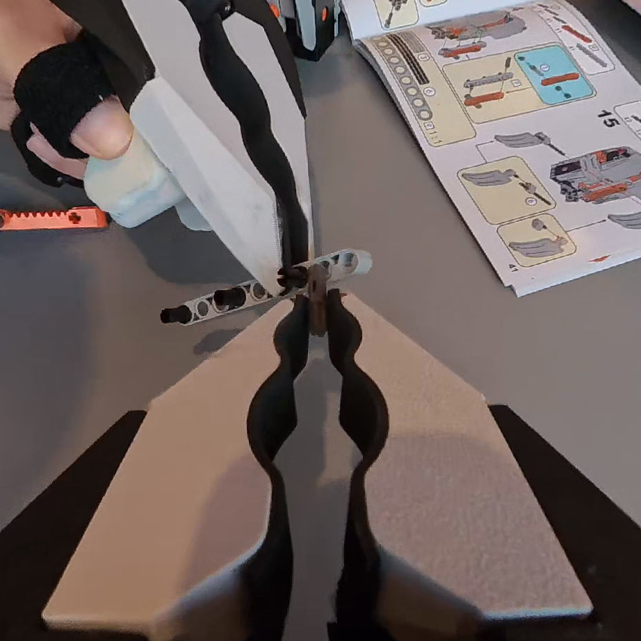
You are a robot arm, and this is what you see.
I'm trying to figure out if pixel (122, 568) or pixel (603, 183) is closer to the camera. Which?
pixel (122, 568)
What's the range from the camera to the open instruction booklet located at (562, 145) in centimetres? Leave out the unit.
27.2
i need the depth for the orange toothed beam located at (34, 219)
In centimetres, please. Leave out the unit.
24.4
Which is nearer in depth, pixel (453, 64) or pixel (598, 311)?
pixel (598, 311)
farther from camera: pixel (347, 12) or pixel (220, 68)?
pixel (347, 12)
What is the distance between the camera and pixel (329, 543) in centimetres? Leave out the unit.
17.5
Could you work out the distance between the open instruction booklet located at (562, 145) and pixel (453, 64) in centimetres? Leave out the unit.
7.3
